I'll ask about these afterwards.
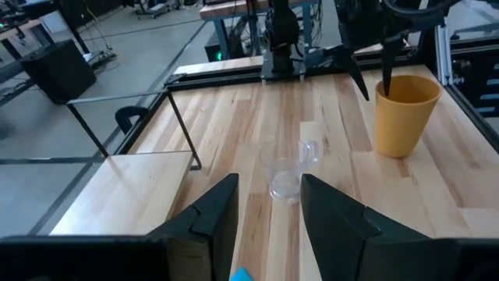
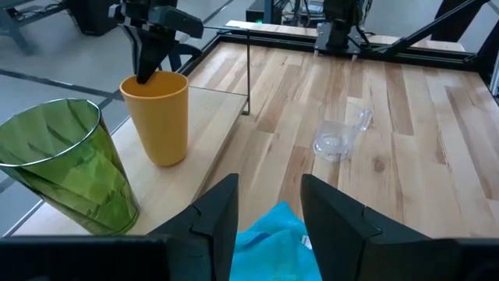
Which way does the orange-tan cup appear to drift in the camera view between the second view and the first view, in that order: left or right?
Right.
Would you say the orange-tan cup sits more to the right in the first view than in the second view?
Yes.
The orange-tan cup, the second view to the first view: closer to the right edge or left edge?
Right edge.
